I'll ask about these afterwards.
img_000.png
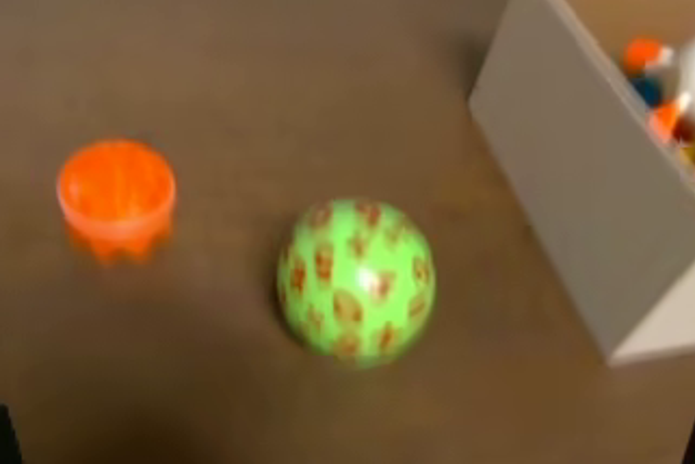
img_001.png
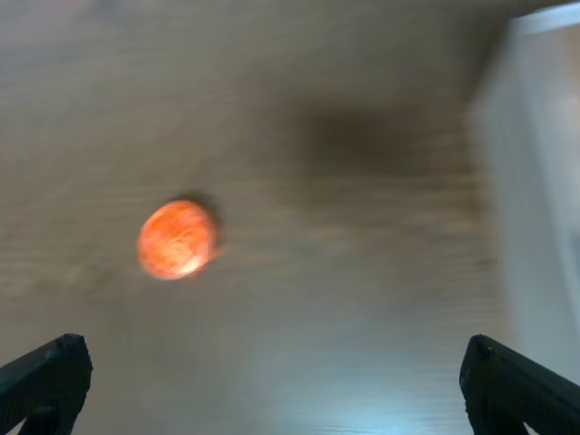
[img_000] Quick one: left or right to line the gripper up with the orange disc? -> left
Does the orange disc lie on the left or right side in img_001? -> left
